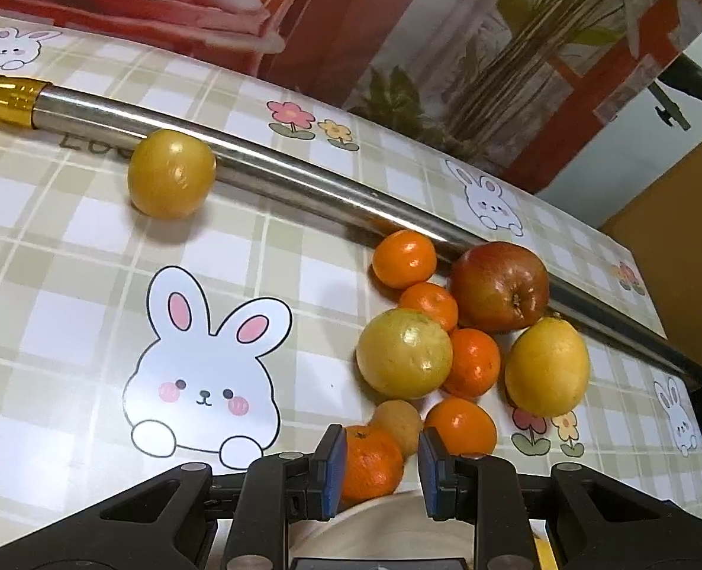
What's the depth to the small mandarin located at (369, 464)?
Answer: 162 millimetres
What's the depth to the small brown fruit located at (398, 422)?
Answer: 188 millimetres
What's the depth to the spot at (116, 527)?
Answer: 60 millimetres
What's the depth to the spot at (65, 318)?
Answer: 165 millimetres
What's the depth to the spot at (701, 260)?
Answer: 490 millimetres
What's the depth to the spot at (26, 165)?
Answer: 193 millimetres
